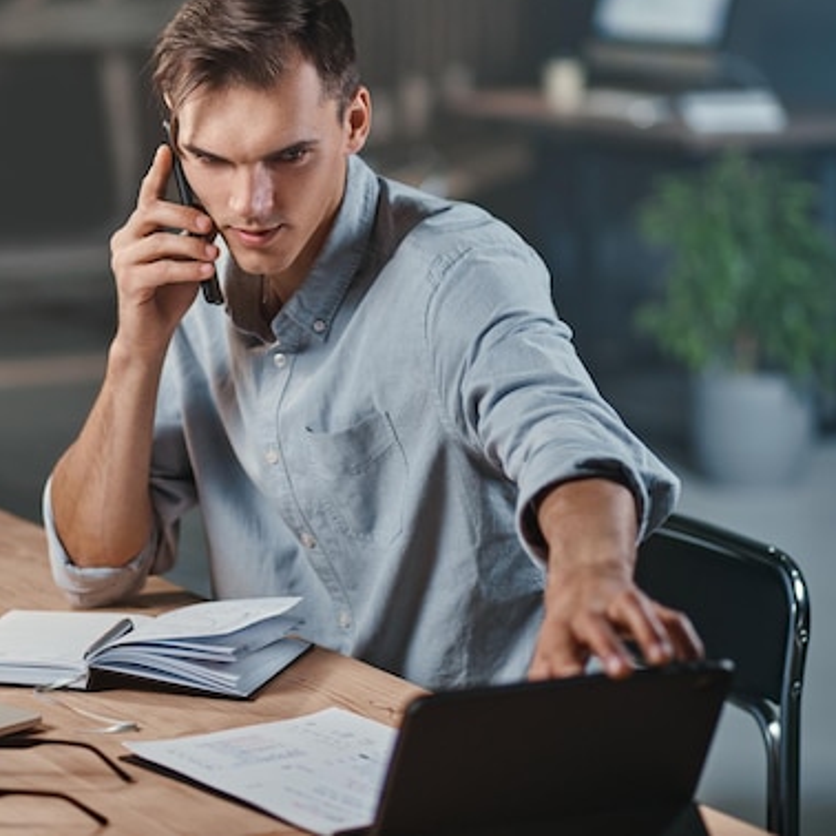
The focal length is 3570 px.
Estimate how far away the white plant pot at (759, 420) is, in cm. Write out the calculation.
Edges: (689, 427), (814, 427)
Real span: about 20.2 cm
Apparent span = 814 - 689 = 125 px
Distance from the camera = focal length * real span / apparent span = 3570 * 20.2 / 125 = 576.9 cm
